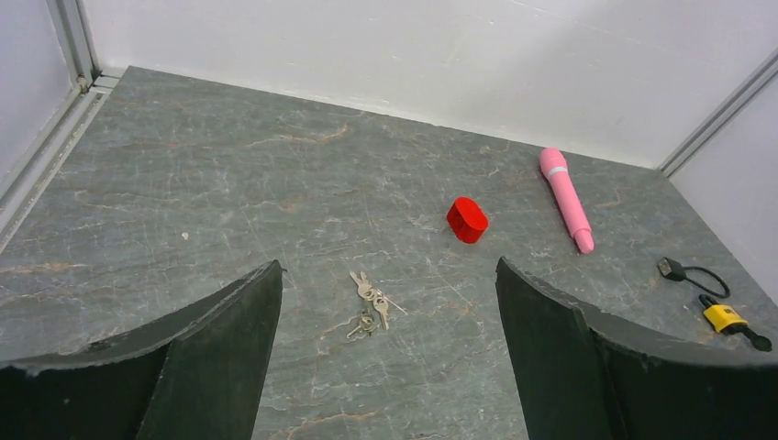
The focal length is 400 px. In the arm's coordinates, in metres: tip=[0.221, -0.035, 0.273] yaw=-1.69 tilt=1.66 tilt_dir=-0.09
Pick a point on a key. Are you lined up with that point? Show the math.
Key: at (379, 302)
Going straight down, the gripper lands: below the image
Offset right in the image ≈ 0.060 m
Offset up in the image ≈ 0.164 m
Image right, in the arm's axes = (cos(yaw), sin(yaw)) = (cos(-1.69), sin(-1.69)) = (-0.119, -0.993)
Image up, in the arm's axes = (-sin(yaw), cos(yaw)) = (0.993, -0.119)
Move = offset right · image right + offset up · image up = 0.060 · (-0.119, -0.993) + 0.164 · (0.993, -0.119) = (0.156, -0.079) m
Goal = tip + move = (0.221, -0.035) + (0.156, -0.079) = (0.377, -0.114) m
Distance to move = √(0.156² + (-0.079)²) = 0.175 m
Lined up (within 0.02 m)? 0.175 ≥ 0.02, so no
